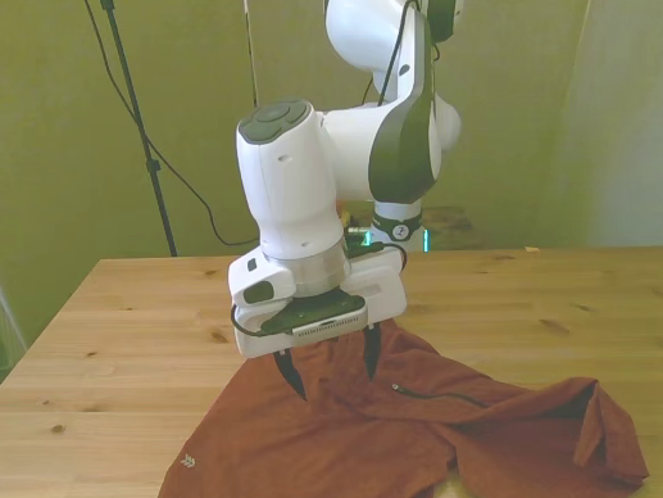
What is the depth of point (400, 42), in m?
0.562
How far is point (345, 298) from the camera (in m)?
0.559
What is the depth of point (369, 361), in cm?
62.3
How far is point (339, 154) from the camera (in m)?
0.501
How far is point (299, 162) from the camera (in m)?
0.440
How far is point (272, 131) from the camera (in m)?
0.432
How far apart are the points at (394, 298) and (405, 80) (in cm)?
23.5
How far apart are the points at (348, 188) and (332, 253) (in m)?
0.073
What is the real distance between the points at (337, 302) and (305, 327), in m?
0.047
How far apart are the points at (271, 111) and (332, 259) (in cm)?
15.2
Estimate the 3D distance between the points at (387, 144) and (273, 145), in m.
0.115
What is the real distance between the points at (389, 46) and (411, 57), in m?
0.051
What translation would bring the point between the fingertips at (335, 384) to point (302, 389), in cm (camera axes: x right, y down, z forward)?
-4.2, 0.2, -2.2
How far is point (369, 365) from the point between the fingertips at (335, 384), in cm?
5.5
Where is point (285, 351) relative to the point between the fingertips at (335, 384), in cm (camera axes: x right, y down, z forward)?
-6.0, -5.0, -6.0
